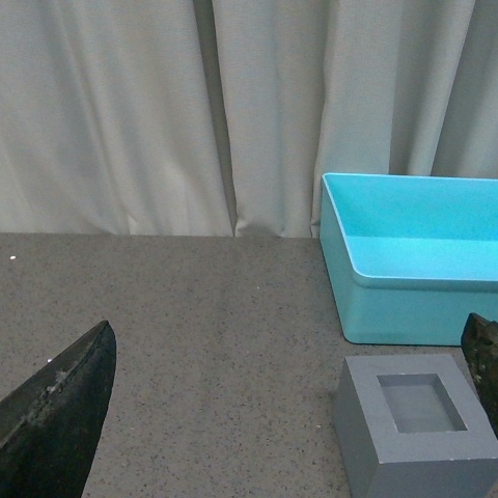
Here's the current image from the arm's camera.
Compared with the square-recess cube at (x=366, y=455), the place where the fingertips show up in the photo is higher.
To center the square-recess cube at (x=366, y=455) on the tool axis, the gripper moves 8 cm right and 20 cm down.
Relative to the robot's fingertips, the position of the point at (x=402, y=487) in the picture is lower.
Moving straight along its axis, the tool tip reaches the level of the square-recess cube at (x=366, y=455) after 10 cm.
